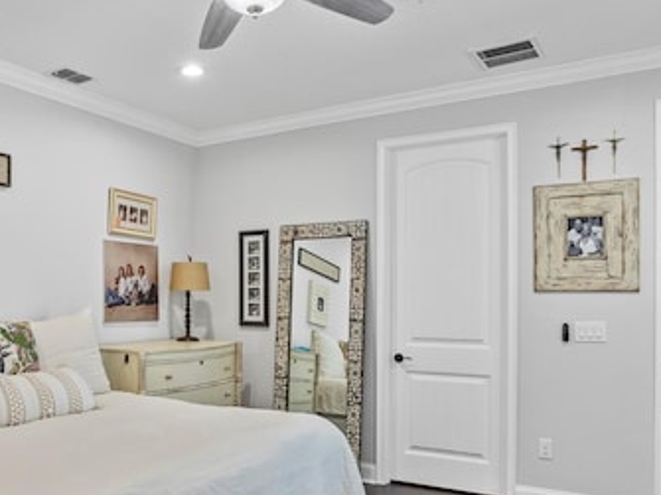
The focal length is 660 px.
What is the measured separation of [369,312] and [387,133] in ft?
3.94

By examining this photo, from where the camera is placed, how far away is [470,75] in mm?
4180

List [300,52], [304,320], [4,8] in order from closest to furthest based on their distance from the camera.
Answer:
[4,8] < [300,52] < [304,320]

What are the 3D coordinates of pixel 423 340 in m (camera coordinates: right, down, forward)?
(0.59, 0.62, 4.46)

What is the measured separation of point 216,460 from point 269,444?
1.05ft

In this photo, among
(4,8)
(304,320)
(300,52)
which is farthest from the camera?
(304,320)

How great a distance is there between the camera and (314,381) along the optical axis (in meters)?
4.63

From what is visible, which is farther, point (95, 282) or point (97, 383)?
point (95, 282)

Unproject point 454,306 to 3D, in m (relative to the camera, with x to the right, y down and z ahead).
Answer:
(0.76, 0.39, 4.38)

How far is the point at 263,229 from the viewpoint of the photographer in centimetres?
495

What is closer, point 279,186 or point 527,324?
point 527,324

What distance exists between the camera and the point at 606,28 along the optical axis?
141 inches

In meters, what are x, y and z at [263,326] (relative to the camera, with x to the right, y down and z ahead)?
(-0.51, 0.59, 4.90)

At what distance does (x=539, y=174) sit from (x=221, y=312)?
7.85 feet

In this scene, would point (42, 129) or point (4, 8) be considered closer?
point (4, 8)

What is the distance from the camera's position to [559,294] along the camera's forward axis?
4067mm

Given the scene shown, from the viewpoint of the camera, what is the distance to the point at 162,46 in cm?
347

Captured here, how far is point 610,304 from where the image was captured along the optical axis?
3.96 m

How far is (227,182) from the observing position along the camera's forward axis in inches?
202

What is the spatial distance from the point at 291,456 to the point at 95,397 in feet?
4.19

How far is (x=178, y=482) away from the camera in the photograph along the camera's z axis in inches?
77.5

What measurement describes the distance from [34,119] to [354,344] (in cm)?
250

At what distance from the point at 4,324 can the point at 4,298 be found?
420 mm
